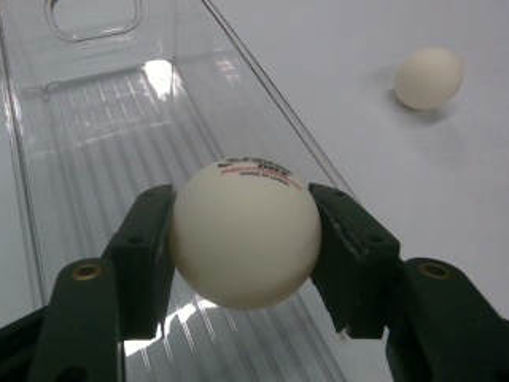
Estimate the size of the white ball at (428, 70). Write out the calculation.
Real size: about 3.7 cm
Edges: (428, 48), (428, 107)
Size in the image = 107 - 48 = 59 px
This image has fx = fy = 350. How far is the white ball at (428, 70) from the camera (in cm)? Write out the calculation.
Distance = focal length * real size / size in the image = 350 * 3.7 / 59 = 21.9 cm
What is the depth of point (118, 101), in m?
0.235
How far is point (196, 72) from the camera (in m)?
0.255
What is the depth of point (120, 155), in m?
0.211
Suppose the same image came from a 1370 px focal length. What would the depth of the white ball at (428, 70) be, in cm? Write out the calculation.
Distance = focal length * real size / size in the image = 1370 * 3.7 / 59 = 85.9 cm
